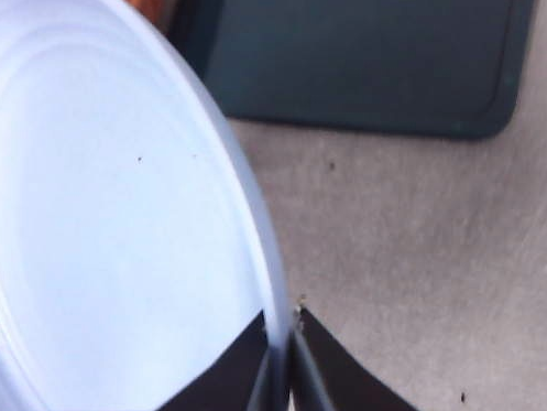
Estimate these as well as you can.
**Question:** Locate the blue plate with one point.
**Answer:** x=89, y=206

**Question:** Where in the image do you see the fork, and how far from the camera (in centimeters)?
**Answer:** No fork in view, so I can't say.

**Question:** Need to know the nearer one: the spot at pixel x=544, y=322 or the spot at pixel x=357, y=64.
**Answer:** the spot at pixel x=544, y=322

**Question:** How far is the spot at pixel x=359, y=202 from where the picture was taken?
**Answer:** about 32.9 centimeters

